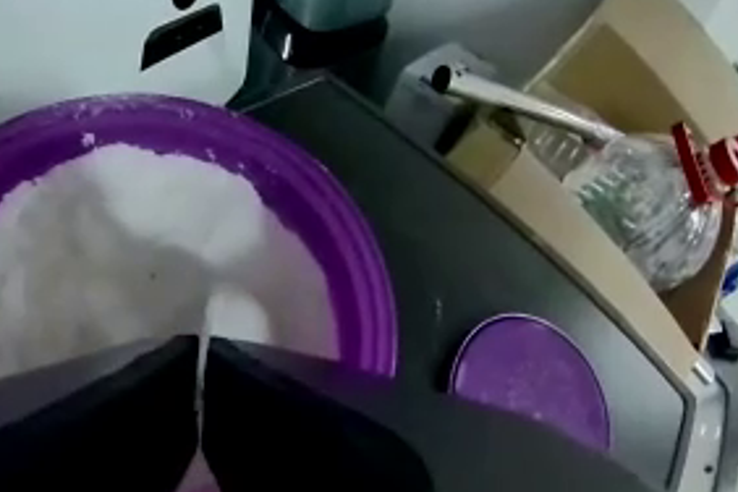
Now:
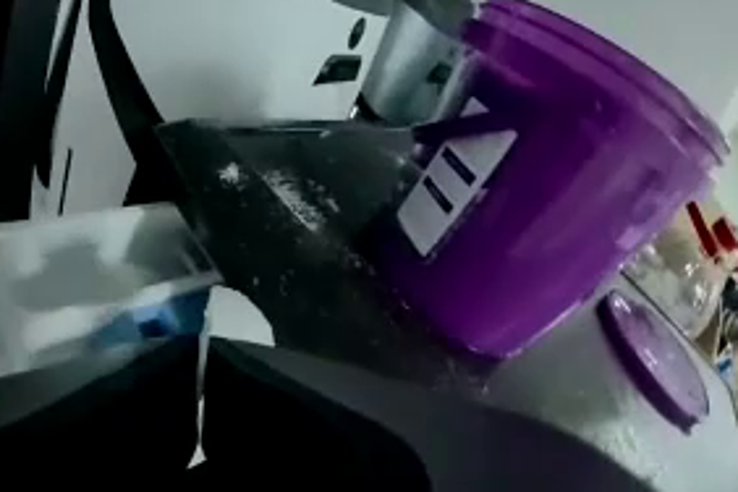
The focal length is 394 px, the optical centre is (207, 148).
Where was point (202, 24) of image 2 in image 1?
out of view
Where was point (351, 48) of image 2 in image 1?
[186, 6]
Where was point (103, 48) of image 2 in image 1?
out of view
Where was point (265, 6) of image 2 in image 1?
[25, 27]
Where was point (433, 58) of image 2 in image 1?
out of view
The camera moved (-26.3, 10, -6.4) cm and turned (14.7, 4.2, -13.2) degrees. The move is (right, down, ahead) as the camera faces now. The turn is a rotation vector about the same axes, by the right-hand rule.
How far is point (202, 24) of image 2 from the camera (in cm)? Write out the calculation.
Same point in image 1: out of view, so can't triangulate
Depth ≈ 47.7 cm
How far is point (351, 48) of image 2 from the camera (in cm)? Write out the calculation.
Same point in image 1: (186, 6)
Lens distortion: too large to triangulate
Depth ≈ 59.3 cm
